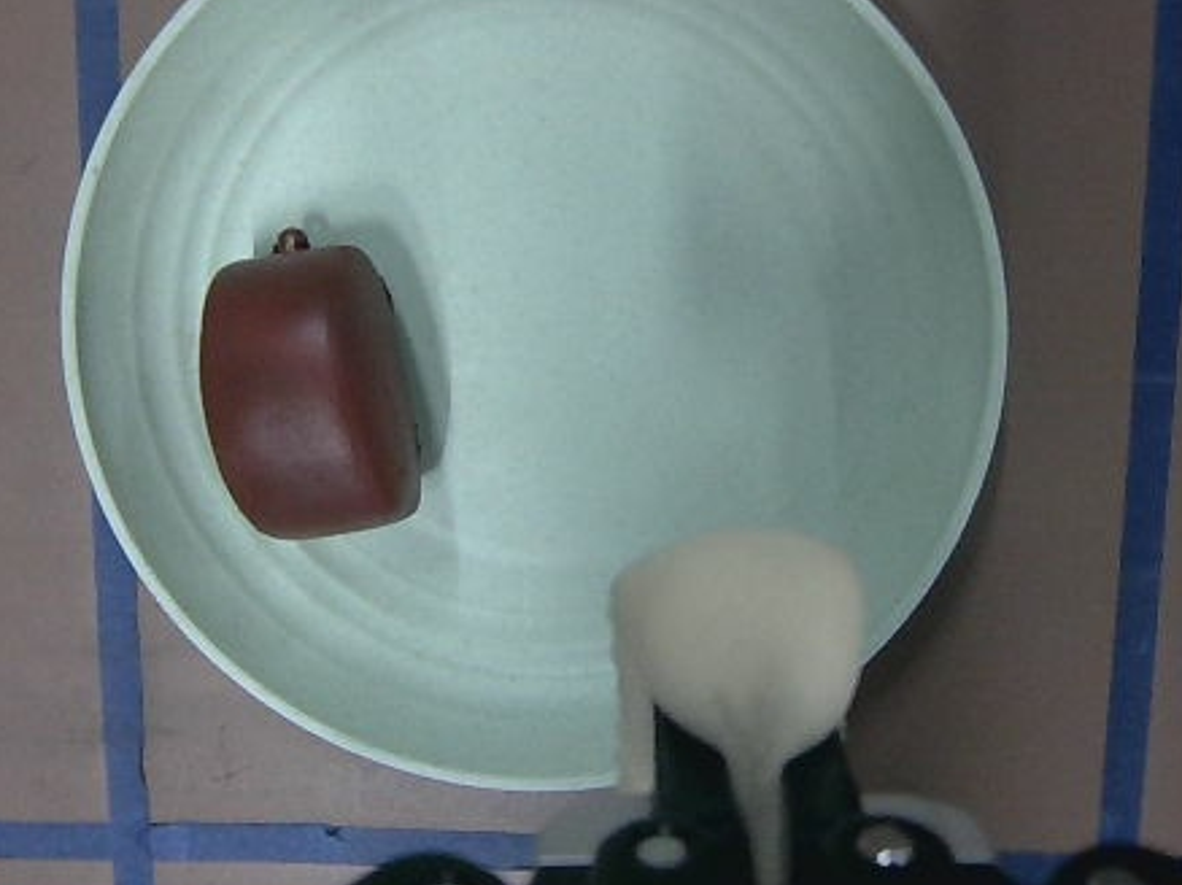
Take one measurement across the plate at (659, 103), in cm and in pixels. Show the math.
True span: about 19.6 cm
Edge pixels: (112, 523), (943, 103)
Apparent span = sqrt((943 - 112)^2 + (523 - 103)^2) = 931 px
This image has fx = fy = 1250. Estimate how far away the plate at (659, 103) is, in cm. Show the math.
Distance = focal length * true span / apparent span = 1250 * 19.6 / 931 = 26.3 cm
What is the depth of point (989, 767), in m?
0.296
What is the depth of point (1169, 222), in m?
0.278
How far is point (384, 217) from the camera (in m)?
0.280
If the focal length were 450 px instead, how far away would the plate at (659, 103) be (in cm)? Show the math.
Distance = focal length * true span / apparent span = 450 * 19.6 / 931 = 9.5 cm
